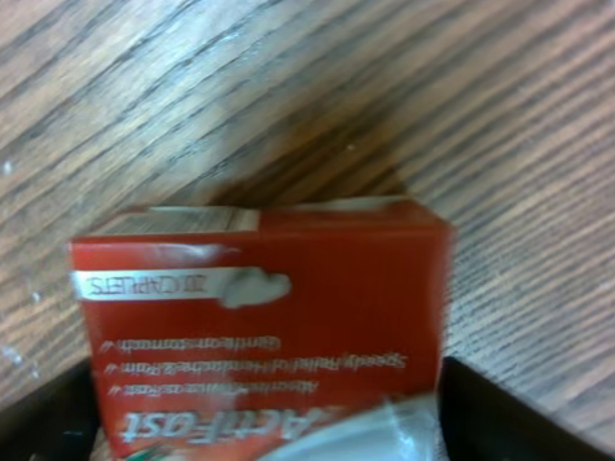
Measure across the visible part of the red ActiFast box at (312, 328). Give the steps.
Physical size ~ 6.5 cm
Edge pixels: (89, 339), (441, 323)
Size in pixels = sqrt((441 - 89)**2 + (339 - 323)**2) = 352 px
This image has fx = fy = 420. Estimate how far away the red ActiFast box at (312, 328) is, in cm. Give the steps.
Distance from the camera = focal length * physical size / size in pixels = 420 * 6.5 / 352 = 7.8 cm
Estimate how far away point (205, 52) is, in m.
0.093
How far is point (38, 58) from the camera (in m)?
0.095
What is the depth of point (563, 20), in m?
0.089
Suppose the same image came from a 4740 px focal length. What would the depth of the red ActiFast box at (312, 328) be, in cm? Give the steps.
Distance from the camera = focal length * physical size / size in pixels = 4740 * 6.5 / 352 = 87.5 cm
